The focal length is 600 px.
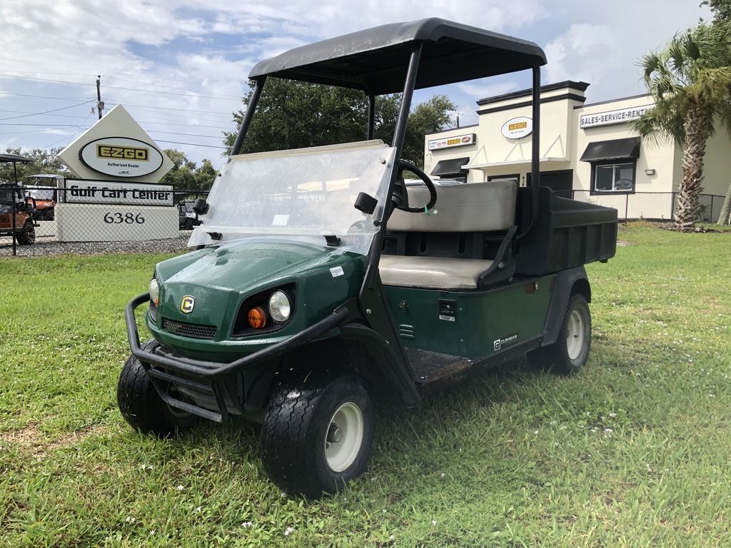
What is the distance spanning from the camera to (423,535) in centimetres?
237

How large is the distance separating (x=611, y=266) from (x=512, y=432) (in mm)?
7862

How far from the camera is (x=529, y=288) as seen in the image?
150 inches

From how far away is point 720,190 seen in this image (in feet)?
77.6

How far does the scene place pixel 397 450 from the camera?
3.09 meters

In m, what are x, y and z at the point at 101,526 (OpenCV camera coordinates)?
(-1.09, 1.04, 2.46)

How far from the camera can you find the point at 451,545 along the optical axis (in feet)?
7.57

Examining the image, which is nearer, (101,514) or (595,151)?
(101,514)

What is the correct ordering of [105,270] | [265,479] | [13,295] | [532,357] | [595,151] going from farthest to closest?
1. [595,151]
2. [105,270]
3. [13,295]
4. [532,357]
5. [265,479]

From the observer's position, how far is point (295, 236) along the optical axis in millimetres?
3004

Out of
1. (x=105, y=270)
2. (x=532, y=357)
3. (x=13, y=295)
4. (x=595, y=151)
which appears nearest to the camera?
(x=532, y=357)

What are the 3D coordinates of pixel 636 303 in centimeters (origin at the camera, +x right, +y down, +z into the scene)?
(316, 35, 697)

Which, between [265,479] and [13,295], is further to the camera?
[13,295]

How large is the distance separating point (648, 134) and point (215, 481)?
2223 cm

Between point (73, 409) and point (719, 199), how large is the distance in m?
25.5

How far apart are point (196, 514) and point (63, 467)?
0.87 metres

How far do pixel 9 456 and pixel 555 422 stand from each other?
2.91 m

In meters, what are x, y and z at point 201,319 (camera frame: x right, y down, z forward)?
(-0.69, 0.19, 2.51)

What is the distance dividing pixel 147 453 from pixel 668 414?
2.92 m

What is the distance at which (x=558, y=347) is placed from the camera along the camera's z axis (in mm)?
4191

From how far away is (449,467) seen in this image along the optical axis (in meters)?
2.89

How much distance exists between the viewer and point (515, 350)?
3.69 meters

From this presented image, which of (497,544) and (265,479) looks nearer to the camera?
(497,544)
